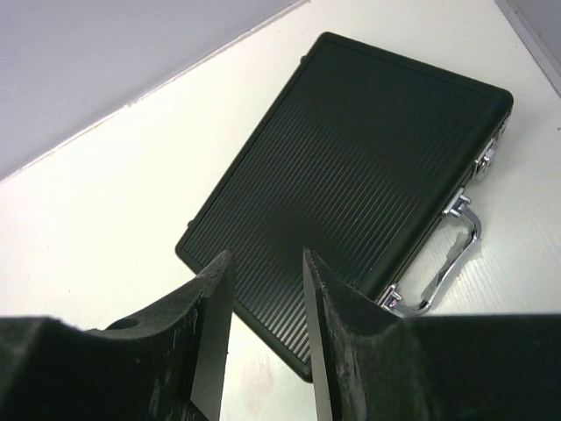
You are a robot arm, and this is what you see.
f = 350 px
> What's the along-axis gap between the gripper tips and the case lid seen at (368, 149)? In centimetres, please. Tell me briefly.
16.6cm ahead.
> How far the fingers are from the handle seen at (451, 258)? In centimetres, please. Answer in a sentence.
I'd put it at 23.4cm.
